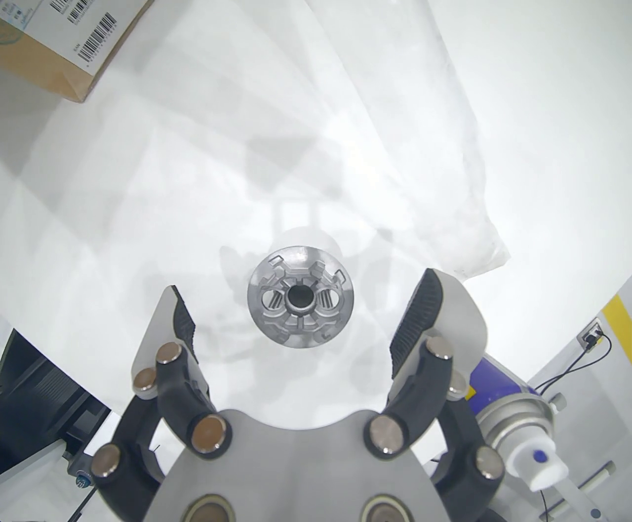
(1) depth of the spray can at (511, 411)
Give it in centimetres. Round it. Digits only.
Solution: 10
(2) How much is the distance from the spray can at (511, 411) to point (215, 352), in centimetres? Round it. Digits only.
Solution: 20
(3) What's the distance from my viewpoint to point (375, 189), in centimetres? Round it. Digits only.
Solution: 17
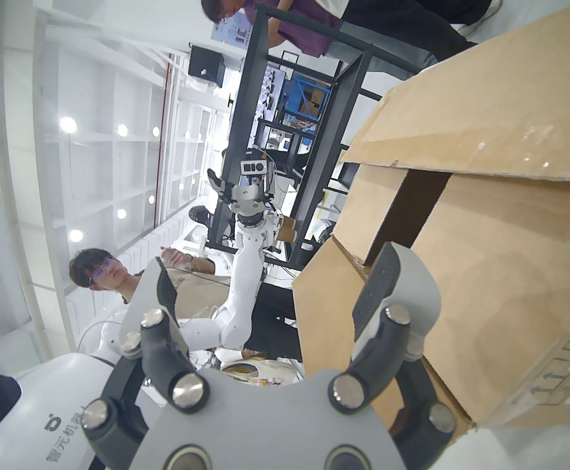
(4) depth of point (289, 103)
Give it in centimetres. Round it. Digits only.
Solution: 274
(5) How much is the distance from the box at (481, 276) to point (289, 103), in centimetres? Round it. Digits only.
Solution: 314
(6) What's the distance from my viewpoint to the box at (481, 276), in centimetres? Round it. Digits only.
Solution: 12
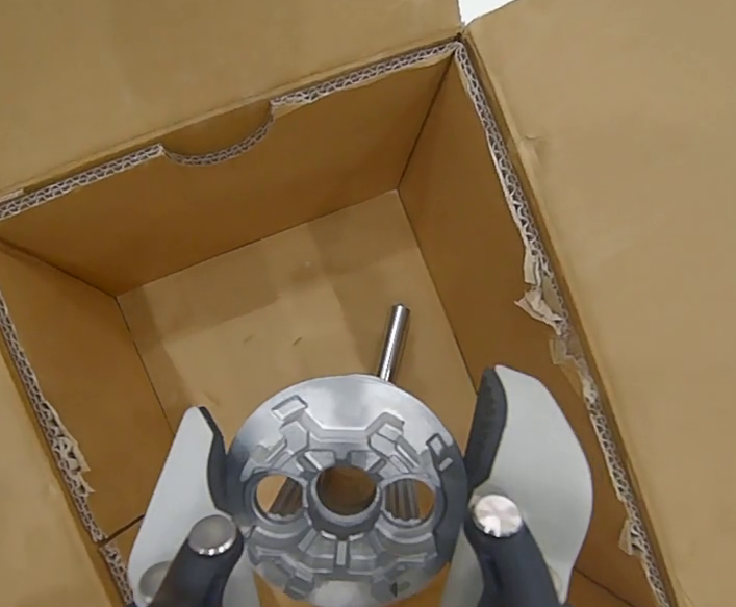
(7) depth of the round metal disc at (341, 502)
Give it in centimetres. Round it. Digits only.
Solution: 11
(8) How much is the distance from point (26, 169) to the open cardboard box at (216, 46), in centimetres? Round it. Digits only.
Solution: 9
(9) What's the distance from my viewpoint to the open cardboard box at (216, 46), in centimetres? Round it. Digits only.
Solution: 21
